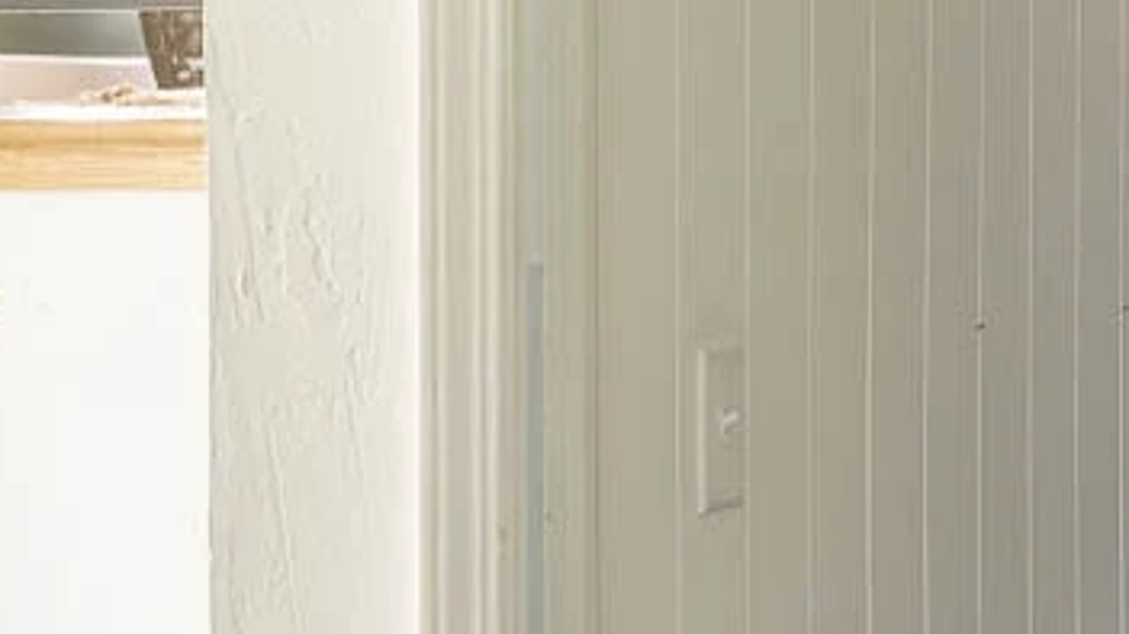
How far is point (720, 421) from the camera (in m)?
2.582
